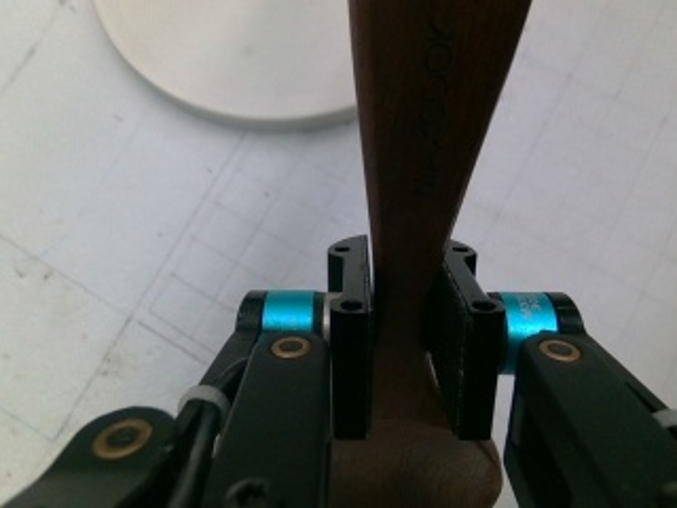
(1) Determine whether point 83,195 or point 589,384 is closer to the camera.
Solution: point 589,384
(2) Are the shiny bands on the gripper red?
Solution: No, the shiny bands on the gripper are bright blue.
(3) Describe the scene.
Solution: A black two-jaw gripper holds a dark brown object that narrows where it is gripped and widens above and below. Behind it is a pale surface marked with faint grid lines, with part of a round, whitish object near the top left.
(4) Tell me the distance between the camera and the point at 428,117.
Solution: 2.6 inches
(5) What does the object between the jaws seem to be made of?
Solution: It seems to be made of dark wood.
